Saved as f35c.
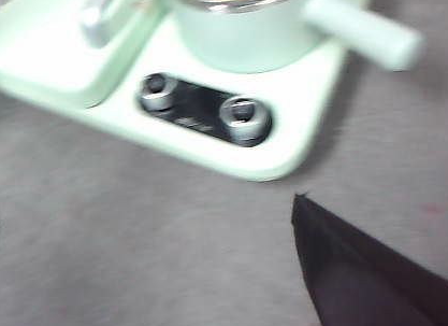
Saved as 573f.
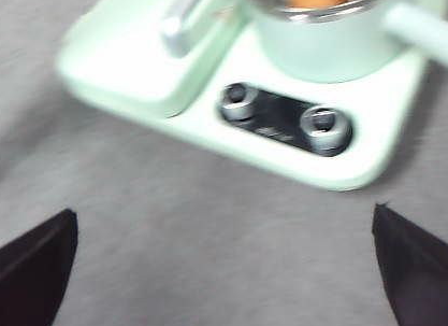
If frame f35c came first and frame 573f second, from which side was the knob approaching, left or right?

Left.

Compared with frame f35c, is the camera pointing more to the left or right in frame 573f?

Left.

